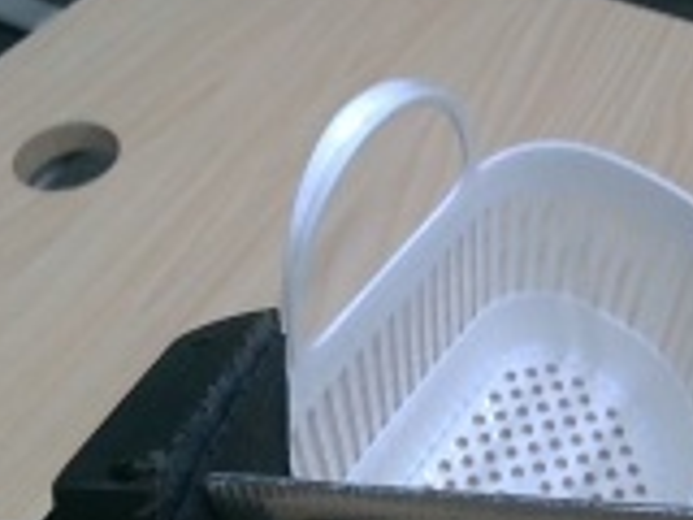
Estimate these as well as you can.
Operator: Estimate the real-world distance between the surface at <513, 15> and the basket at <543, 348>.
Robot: Approximately 9.4 inches.
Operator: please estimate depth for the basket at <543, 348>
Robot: Depth: 14.5 inches.
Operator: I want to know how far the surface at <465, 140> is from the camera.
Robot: Maybe 11.1 inches.
